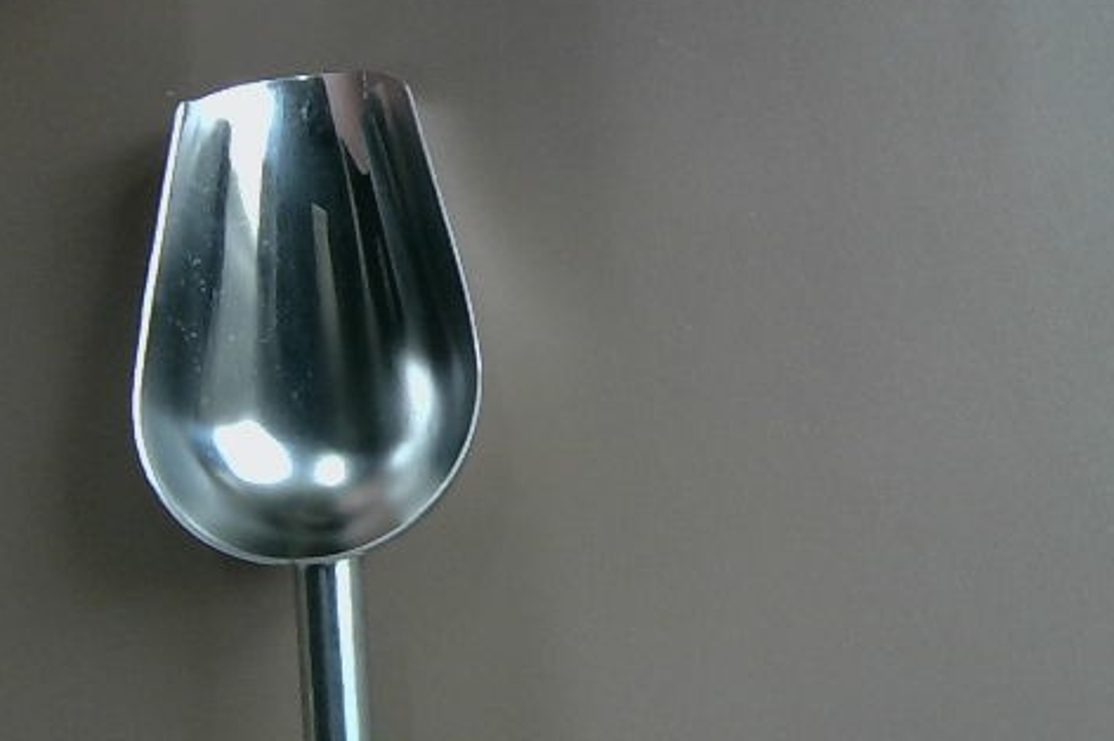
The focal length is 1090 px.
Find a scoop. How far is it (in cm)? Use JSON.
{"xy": [305, 319], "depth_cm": 31.7}
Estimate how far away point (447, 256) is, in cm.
31.5
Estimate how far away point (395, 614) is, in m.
0.34
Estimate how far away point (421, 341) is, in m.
0.32
